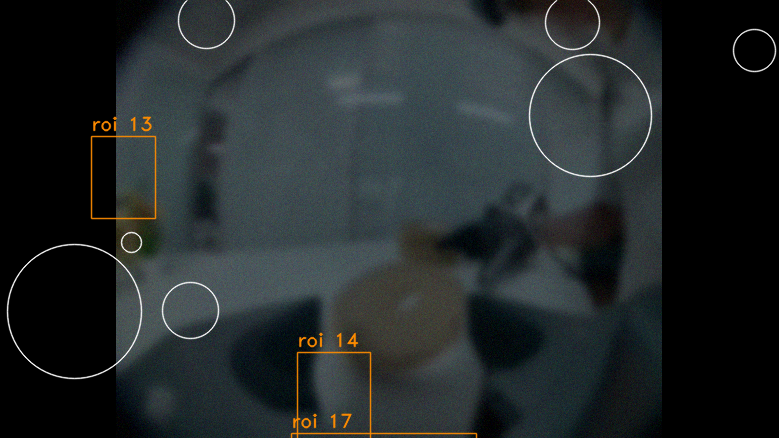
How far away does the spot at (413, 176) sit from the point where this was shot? The spot at (413, 176) appears at a camera distance of 64.2 cm.
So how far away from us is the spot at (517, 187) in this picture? The distance between the lens and the spot at (517, 187) is 21.4 cm.
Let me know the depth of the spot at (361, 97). From the viewpoint of this photo, the spot at (361, 97) is 60.6 cm away.
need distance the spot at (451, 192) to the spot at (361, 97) The 3D distance between the spot at (451, 192) and the spot at (361, 97) comes to 62.7 cm.
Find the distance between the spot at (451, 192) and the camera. The spot at (451, 192) sits 63.6 cm from the camera.
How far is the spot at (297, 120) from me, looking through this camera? The spot at (297, 120) has a depth from the camera of 63.4 cm.
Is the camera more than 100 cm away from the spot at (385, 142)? No
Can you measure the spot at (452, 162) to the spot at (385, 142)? The spot at (452, 162) and the spot at (385, 142) are 31.3 cm apart.
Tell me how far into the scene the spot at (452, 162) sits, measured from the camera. Seen from the camera, the spot at (452, 162) lies at a depth of 61.9 cm.
